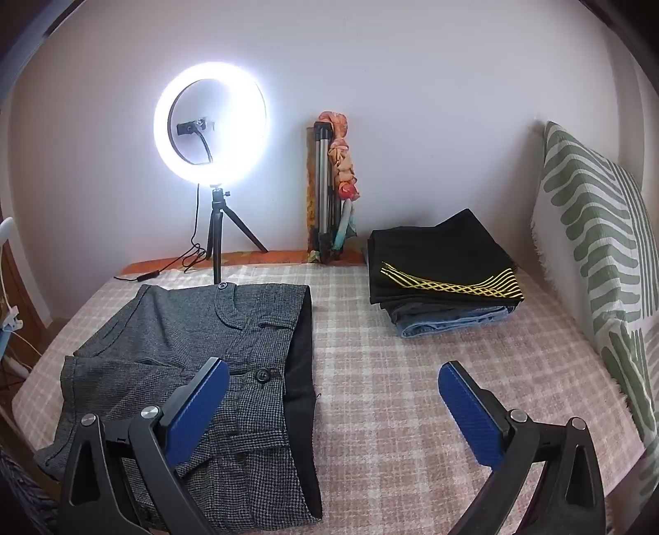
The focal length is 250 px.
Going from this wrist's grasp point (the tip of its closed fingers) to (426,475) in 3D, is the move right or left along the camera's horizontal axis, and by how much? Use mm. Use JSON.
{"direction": "right", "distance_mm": 92}

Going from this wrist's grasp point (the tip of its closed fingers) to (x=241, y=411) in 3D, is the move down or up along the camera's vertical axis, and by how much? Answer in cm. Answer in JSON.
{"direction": "down", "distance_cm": 8.8}

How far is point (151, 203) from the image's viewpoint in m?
0.540

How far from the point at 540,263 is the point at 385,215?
416 mm

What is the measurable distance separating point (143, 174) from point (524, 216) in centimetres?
105.9

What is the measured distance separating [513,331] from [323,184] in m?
0.441

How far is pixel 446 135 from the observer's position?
455 mm

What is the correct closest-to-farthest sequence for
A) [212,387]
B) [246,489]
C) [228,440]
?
[212,387] < [246,489] < [228,440]

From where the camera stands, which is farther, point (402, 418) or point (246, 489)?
point (402, 418)

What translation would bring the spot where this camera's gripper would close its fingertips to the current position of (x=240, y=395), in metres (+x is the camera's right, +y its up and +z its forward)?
(-0.098, -0.081, 0.107)

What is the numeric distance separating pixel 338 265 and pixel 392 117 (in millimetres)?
346

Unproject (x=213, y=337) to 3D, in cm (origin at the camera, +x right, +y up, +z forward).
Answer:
(-17.6, -7.9, 33.9)

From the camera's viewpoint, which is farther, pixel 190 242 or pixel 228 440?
pixel 190 242

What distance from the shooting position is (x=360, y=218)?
57.4cm

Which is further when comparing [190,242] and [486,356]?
[190,242]

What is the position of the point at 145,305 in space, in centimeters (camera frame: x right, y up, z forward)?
(-36.5, -4.1, 39.6)

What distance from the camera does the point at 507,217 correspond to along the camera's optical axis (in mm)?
552

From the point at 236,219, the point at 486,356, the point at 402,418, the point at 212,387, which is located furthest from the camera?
the point at 236,219

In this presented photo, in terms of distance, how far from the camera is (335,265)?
1.765ft

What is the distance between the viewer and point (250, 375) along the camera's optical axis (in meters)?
0.269

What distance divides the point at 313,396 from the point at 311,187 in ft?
1.378

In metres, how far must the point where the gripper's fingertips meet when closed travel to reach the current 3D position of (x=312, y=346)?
0.221

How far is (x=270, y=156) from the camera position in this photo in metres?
0.492

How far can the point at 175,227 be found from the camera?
0.582m

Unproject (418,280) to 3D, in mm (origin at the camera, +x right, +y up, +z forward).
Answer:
(119, 5, 336)

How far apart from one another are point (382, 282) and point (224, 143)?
1.485 ft

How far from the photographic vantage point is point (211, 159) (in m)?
0.424
